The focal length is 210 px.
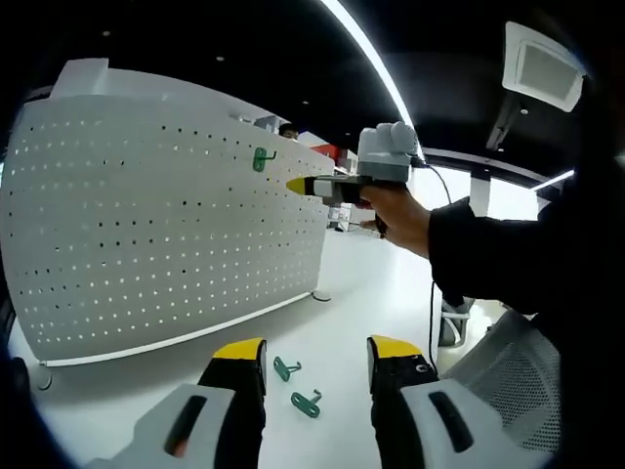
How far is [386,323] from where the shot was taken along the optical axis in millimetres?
444

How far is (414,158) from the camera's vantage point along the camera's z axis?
22.0 cm

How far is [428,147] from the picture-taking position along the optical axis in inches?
160.12

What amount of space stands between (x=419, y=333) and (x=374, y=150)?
1.334 feet

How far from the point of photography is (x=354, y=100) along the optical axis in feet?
9.350

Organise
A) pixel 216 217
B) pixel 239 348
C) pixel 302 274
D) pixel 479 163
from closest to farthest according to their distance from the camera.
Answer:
pixel 239 348 < pixel 216 217 < pixel 302 274 < pixel 479 163

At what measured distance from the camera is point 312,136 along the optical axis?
4313mm

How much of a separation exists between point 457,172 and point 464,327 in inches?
208.81

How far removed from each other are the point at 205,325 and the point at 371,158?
14.64 inches

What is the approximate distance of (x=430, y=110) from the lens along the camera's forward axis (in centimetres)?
261.0

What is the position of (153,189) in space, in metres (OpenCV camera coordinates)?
(-0.212, -0.070, 0.205)

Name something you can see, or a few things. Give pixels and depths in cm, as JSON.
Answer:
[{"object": "board", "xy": [146, 226], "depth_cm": 20.8}, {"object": "desk", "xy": [372, 294], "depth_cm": 61.3}]

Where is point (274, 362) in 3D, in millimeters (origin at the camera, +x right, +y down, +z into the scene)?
(-61, 184, 274)

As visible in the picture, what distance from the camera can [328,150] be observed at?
14.916 ft

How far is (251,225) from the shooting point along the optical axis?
357 millimetres

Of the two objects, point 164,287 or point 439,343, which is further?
point 439,343

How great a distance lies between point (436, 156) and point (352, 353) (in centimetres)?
575.7

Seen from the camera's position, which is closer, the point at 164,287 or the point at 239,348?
the point at 239,348
